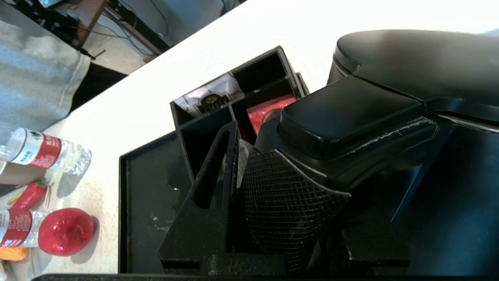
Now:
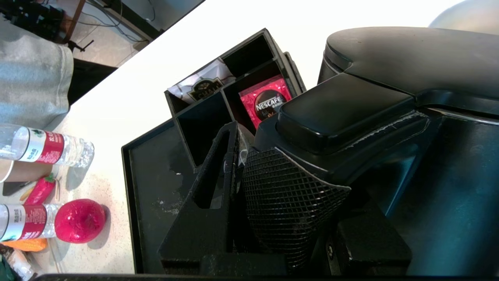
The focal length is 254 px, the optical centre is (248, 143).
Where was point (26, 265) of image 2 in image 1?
[2, 275]
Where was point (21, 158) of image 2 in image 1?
[14, 160]
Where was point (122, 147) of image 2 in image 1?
[120, 157]
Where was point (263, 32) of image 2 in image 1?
[277, 49]
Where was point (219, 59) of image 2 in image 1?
[229, 73]
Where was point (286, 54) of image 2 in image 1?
[298, 74]
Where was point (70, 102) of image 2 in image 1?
[73, 106]
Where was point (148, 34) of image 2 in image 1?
[159, 49]
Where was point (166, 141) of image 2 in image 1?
[166, 153]
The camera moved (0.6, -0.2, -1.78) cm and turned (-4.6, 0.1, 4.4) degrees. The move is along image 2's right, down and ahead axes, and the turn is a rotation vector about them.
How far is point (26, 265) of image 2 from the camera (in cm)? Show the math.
Same point in image 1: (2, 275)
Lens distortion: small
Without the rotation = (2, 275) rotated by (4.6, -0.1, -4.4) degrees = (21, 268)
Shift in x = 21 - 26 = -5 px, too small to triangulate
Depth by eye ≈ 53.3 cm
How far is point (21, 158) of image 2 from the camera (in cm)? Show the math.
Same point in image 1: (14, 160)
Lens distortion: small
Without the rotation = (14, 160) rotated by (4.6, -0.1, -4.4) degrees = (16, 157)
Shift in x = 16 - 21 = -5 px, too small to triangulate
Depth by eye ≈ 45.8 cm
